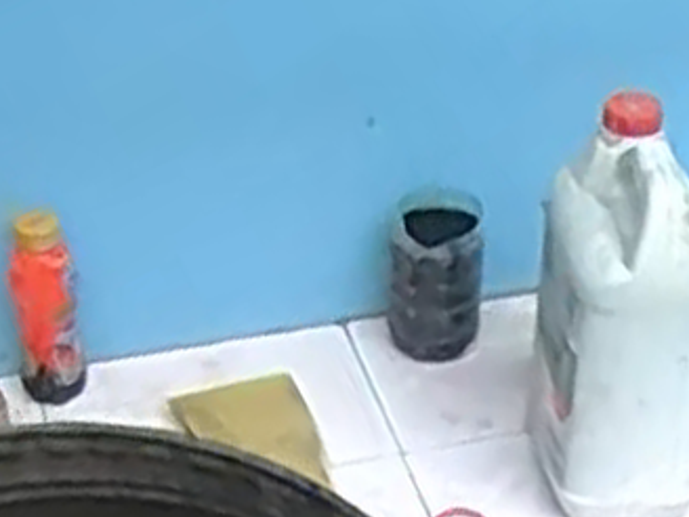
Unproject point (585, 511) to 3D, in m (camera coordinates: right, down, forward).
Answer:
(0.202, 0.214, 1.396)

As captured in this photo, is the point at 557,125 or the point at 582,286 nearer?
the point at 582,286

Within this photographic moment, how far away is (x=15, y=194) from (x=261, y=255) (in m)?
0.30

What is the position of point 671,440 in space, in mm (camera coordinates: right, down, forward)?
(262, 146, 1333)

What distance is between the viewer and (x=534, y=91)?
1.75 metres

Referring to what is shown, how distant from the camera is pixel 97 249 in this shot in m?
1.67

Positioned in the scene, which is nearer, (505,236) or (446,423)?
(446,423)

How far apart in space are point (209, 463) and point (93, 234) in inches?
34.34

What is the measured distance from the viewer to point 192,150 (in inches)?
65.62

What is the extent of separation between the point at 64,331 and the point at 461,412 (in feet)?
1.29

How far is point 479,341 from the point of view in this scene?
1.61 m

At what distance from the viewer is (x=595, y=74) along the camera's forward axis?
5.673ft

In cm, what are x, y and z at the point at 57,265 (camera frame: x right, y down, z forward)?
(-26.5, 0.7, 146.8)

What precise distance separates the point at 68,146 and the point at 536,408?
1.722 ft

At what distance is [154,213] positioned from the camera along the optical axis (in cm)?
167.2

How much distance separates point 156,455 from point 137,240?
2.829 ft

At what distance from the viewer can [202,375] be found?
158.5cm

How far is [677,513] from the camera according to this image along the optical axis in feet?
4.64

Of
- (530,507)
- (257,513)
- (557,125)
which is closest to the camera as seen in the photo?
(257,513)

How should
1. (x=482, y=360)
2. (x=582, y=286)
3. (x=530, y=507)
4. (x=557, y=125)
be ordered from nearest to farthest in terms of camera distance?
(x=582, y=286), (x=530, y=507), (x=482, y=360), (x=557, y=125)

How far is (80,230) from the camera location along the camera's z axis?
5.443 ft

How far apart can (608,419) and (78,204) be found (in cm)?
60.5

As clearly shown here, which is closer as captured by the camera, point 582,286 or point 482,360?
point 582,286
